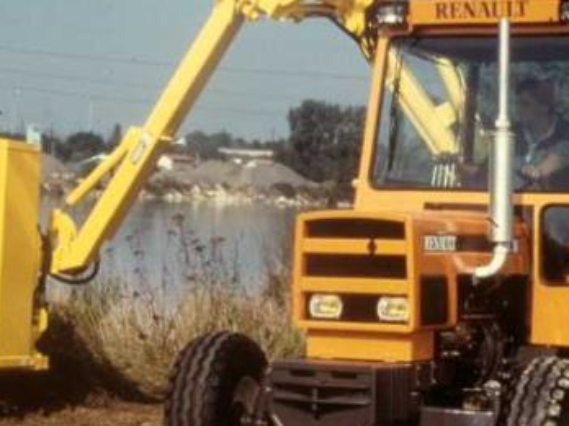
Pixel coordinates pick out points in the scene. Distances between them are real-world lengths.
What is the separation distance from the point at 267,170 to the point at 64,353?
3322 cm

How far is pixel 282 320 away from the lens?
1301 centimetres

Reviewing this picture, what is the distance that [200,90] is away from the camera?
10.5 metres

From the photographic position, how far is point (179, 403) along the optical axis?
289 inches

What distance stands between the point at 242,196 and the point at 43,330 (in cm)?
2826

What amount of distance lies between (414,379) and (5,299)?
316 cm

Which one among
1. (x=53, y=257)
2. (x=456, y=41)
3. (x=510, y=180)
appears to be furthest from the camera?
(x=53, y=257)

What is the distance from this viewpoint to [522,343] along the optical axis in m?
7.88

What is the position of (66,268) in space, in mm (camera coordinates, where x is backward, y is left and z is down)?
(-10132, 1455, 370)

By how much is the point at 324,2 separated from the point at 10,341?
3.21m

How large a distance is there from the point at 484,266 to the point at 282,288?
651cm

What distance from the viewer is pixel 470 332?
24.8 feet

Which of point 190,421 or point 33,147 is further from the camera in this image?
point 33,147

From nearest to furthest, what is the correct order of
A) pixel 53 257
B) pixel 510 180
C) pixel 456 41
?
pixel 510 180, pixel 456 41, pixel 53 257

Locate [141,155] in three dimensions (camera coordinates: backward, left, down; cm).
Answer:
(-1033, 97, -39)

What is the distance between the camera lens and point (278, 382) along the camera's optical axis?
23.1ft

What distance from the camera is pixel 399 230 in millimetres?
7055

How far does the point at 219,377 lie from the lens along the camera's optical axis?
24.3 feet

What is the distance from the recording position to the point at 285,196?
94.2 ft

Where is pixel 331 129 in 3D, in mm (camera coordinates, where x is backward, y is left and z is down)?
(-39087, -1202, -2151)

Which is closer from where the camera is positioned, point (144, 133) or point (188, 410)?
point (188, 410)

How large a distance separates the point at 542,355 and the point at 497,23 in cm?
179
